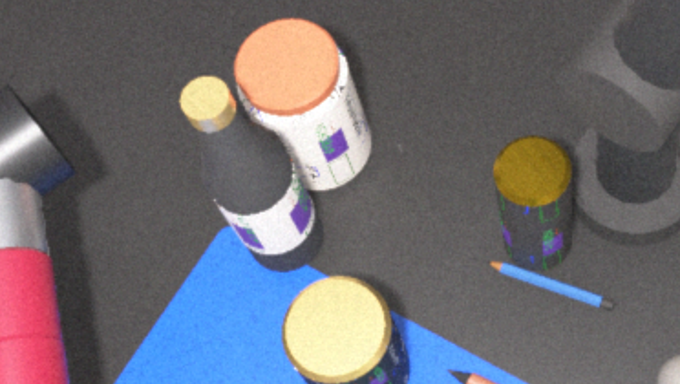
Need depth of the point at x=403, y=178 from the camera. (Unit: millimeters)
984
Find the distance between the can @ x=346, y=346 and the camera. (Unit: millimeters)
820
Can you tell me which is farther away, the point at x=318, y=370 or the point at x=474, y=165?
point at x=474, y=165
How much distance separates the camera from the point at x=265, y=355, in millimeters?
944
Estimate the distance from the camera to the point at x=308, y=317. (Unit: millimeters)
833
